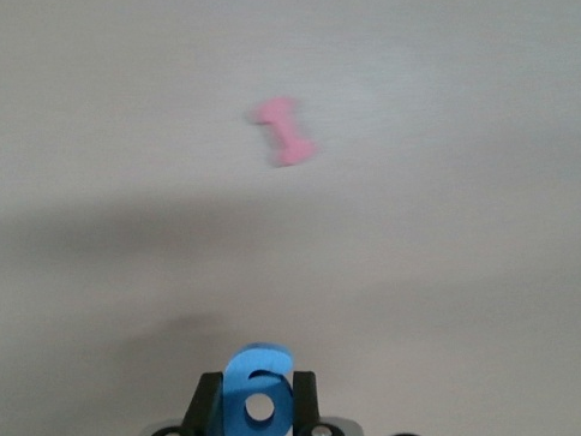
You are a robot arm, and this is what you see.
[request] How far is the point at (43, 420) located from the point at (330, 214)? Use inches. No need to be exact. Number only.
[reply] 7
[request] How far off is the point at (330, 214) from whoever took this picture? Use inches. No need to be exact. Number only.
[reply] 9
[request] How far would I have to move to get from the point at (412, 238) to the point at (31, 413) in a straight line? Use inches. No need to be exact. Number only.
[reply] 8
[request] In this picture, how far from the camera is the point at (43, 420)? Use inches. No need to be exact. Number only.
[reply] 9
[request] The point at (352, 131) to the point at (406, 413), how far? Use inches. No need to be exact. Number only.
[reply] 6
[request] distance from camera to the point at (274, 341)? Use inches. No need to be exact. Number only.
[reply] 9
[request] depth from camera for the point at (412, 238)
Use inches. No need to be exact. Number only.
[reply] 9
